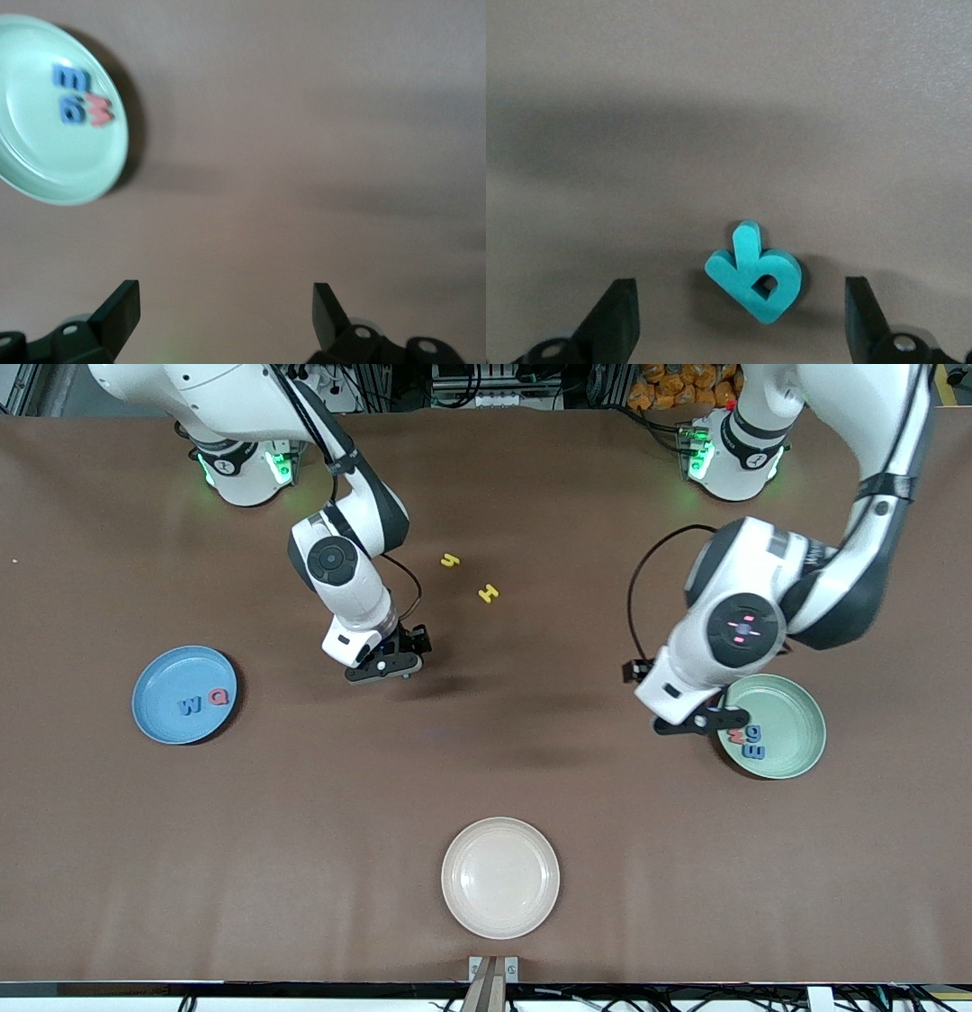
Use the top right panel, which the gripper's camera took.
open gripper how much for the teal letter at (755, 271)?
0.030 meters
